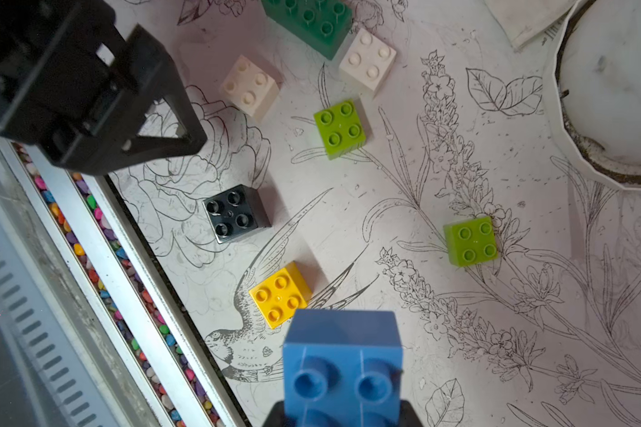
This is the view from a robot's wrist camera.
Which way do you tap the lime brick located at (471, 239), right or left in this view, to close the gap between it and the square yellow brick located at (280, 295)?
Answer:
left
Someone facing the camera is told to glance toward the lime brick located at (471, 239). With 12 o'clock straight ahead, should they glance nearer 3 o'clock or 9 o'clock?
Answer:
9 o'clock
